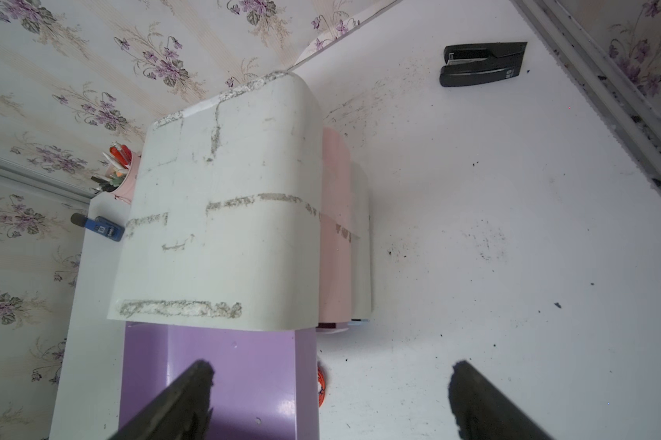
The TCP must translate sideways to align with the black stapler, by 21.2 centimeters right.
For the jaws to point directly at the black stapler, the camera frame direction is up.
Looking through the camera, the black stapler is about 36.6 centimeters away.
